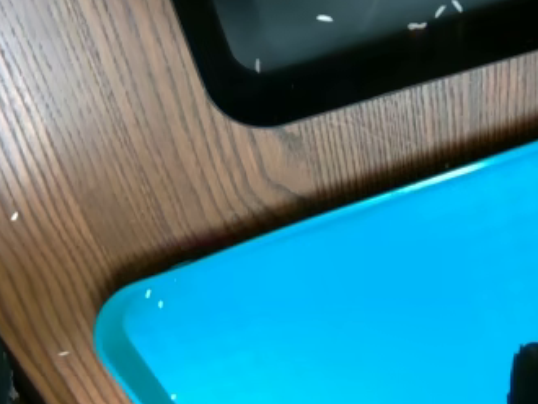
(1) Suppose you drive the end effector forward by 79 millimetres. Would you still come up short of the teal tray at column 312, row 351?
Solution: Yep
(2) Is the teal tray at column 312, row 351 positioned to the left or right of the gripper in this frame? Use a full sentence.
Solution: To reach the teal tray at column 312, row 351, the hand has to go right.
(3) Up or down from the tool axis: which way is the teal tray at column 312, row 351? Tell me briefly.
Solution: Move the gripper down.
